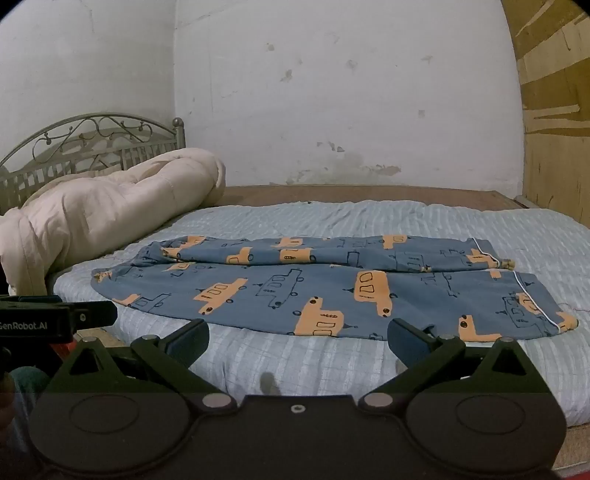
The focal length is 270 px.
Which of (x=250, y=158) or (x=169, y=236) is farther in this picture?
(x=250, y=158)

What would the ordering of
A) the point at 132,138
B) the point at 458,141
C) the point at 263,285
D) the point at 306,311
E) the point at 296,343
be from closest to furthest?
1. the point at 296,343
2. the point at 306,311
3. the point at 263,285
4. the point at 458,141
5. the point at 132,138

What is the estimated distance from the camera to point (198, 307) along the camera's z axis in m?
0.282

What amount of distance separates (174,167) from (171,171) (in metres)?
0.049

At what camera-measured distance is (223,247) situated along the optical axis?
0.432 meters

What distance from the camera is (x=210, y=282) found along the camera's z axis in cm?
34.8

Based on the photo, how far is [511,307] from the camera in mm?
220

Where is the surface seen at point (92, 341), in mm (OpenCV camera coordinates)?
(-69, 30, 69)

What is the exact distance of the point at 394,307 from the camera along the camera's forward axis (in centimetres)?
26.8

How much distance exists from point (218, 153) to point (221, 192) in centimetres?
81.7

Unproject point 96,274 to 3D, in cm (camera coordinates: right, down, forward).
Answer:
(-33.3, 3.6, 36.4)

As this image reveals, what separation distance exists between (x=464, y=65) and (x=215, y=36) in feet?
5.360

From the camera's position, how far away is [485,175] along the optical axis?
3.950 feet

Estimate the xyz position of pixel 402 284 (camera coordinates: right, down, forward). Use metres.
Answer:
(0.117, 0.035, 0.292)

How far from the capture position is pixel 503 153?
1.110m

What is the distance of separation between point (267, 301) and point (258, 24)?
186.4 cm

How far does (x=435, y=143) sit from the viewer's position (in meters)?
1.262

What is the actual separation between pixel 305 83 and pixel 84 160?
1383mm

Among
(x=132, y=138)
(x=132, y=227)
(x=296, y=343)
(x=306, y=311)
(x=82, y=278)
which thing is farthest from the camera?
(x=132, y=138)

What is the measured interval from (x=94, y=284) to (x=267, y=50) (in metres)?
1.687

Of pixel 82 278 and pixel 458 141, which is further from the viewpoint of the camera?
pixel 458 141

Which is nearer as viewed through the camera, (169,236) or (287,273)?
(287,273)

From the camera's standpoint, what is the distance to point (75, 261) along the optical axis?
0.471 meters
